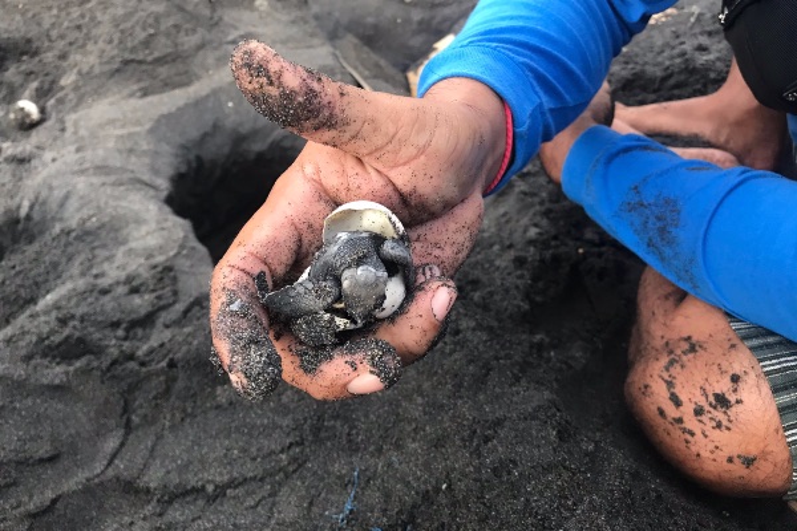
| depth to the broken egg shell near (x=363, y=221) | 0.389m. |
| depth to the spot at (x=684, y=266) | 0.444m. |
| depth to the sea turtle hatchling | 0.357m. |
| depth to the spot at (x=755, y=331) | 0.431m. |
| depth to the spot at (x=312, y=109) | 0.334m. |
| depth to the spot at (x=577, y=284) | 0.533m. |
